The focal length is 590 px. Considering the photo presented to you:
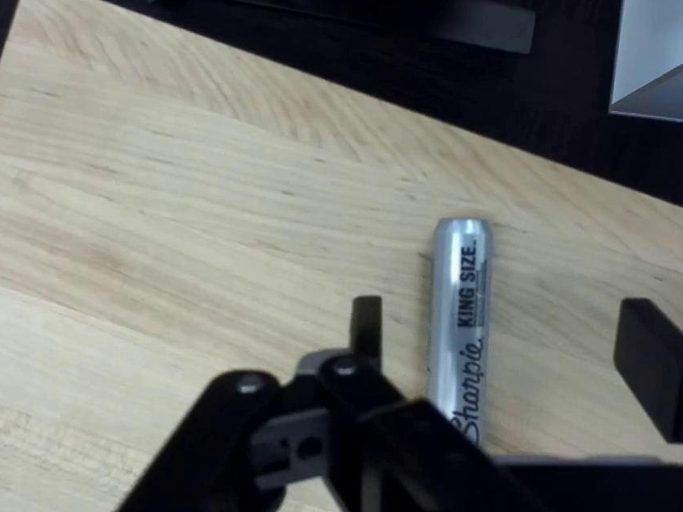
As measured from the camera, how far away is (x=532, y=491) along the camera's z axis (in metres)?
0.083

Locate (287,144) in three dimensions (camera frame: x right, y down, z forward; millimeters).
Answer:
(-19, -40, 217)

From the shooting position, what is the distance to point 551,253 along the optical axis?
8.37 inches

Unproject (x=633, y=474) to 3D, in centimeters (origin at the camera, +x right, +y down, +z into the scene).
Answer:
(4.6, 3.5, 8.9)

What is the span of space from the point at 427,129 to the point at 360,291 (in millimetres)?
64

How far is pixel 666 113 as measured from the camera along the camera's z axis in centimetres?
99.5

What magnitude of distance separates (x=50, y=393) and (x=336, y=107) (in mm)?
147

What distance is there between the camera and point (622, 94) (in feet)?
3.211

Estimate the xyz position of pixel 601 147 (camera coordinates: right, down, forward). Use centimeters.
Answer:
(47.5, -20.0, 104.9)

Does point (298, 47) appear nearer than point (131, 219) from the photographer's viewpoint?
No

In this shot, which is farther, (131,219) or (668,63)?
(668,63)

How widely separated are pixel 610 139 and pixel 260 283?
3.291ft

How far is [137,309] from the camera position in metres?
0.223

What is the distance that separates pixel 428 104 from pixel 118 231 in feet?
3.011

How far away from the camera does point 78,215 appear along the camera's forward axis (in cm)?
22.3

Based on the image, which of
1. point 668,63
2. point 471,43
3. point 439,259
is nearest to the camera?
point 439,259

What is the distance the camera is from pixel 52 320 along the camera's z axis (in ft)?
0.737

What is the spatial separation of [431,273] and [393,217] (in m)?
0.025

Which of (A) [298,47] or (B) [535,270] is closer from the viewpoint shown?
(B) [535,270]

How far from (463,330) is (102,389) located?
133 mm

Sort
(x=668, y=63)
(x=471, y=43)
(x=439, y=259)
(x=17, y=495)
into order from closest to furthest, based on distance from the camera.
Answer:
(x=439, y=259) → (x=17, y=495) → (x=668, y=63) → (x=471, y=43)

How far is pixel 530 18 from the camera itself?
101.8 centimetres

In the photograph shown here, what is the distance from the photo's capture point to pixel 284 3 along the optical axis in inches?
41.07
